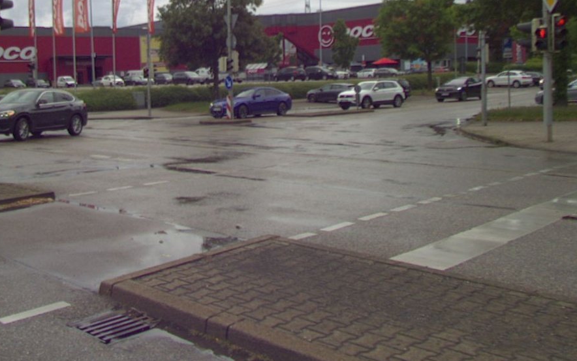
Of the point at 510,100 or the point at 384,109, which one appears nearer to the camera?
the point at 510,100

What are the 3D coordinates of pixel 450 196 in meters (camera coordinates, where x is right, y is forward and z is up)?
(2.03, 8.89, -0.17)

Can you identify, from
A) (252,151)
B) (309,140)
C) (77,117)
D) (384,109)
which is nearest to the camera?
(252,151)

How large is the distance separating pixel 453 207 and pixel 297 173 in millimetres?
3464

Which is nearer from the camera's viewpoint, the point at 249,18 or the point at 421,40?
the point at 249,18

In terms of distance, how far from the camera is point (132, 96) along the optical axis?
41517 millimetres

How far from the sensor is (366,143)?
1722cm

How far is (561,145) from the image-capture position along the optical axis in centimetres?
1584

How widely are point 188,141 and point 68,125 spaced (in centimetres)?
566

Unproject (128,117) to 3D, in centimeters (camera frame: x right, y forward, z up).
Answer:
(-886, 3519, 333)

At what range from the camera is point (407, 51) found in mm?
58759

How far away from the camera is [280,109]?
3283cm

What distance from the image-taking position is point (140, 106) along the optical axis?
4180 centimetres

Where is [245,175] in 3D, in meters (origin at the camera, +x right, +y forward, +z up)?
(-0.73, 10.99, 0.07)

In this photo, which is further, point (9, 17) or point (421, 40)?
point (421, 40)

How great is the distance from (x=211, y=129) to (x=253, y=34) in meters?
17.3

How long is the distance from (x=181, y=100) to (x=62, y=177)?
34.3 metres

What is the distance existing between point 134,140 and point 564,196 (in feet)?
42.1

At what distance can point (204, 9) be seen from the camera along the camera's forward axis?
3791cm

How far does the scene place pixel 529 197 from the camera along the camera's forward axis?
889 cm

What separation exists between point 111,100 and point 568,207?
35544 millimetres

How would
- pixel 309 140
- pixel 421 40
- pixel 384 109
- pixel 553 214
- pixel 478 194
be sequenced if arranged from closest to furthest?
pixel 553 214
pixel 478 194
pixel 309 140
pixel 384 109
pixel 421 40

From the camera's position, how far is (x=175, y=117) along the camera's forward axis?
118ft
